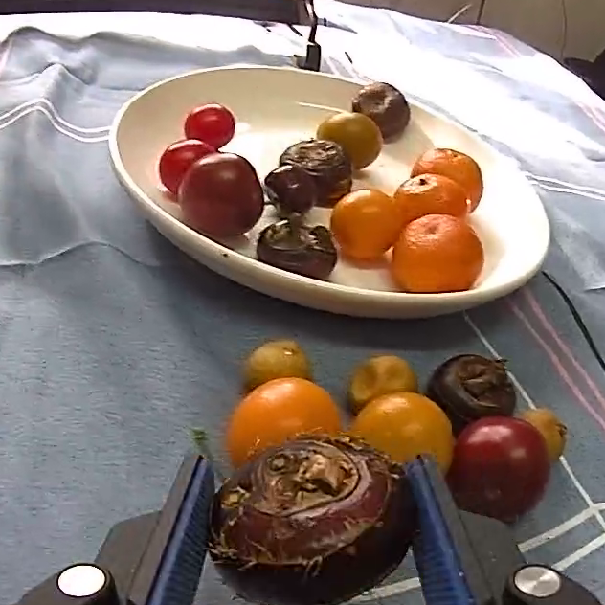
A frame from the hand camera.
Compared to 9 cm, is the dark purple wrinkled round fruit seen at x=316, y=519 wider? nope
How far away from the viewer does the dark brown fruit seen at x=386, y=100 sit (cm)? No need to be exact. 40 cm
